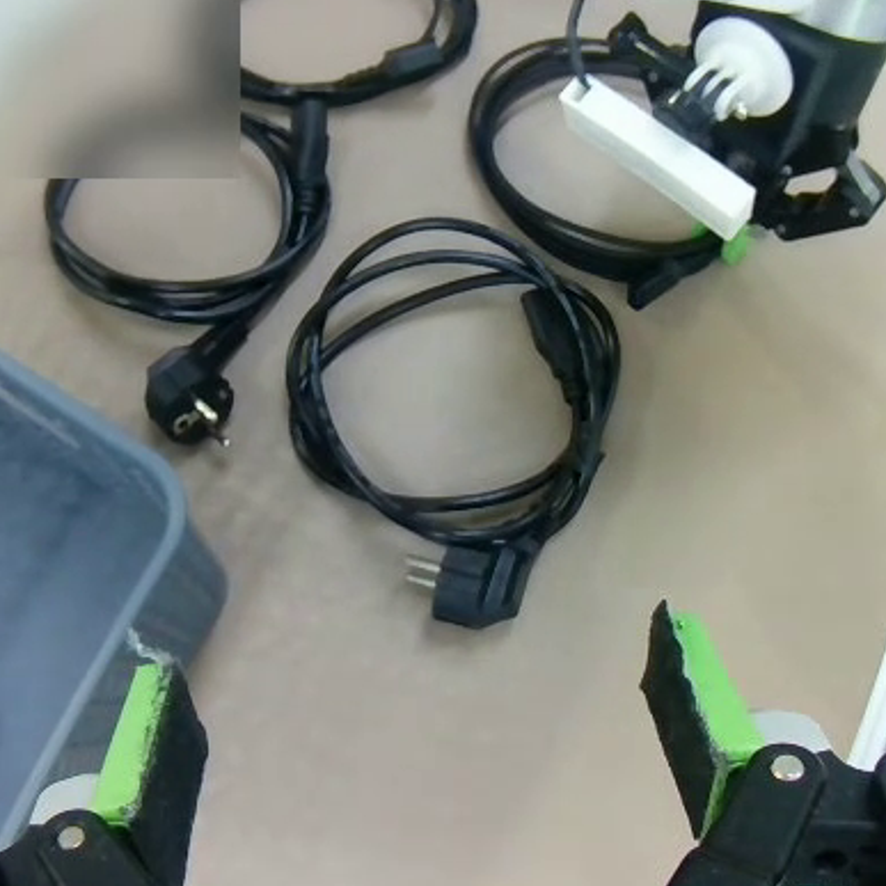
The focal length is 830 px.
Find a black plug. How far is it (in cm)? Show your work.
Pixel: (477, 582)
Endpoints: (472, 549), (480, 628)
Size in pixels = sqrt((480 - 472)**2 + (628 - 549)**2) = 79 px
Physical size ~ 3.4 cm
Depth = focal length * physical size / size in pixels = 830 * 3.4 / 79 = 35.7 cm
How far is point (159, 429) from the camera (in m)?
0.39
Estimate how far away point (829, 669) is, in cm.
36.4
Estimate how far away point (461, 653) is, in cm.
36.1
